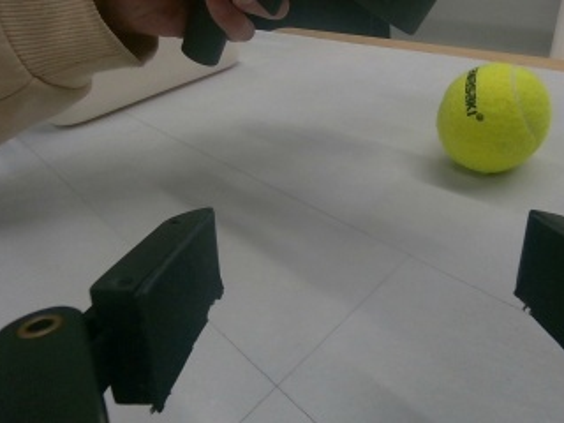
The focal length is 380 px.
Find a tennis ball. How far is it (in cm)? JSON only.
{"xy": [496, 108], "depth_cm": 21.2}
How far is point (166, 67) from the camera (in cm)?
41.7
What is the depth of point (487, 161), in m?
0.23
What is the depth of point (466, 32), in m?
1.69
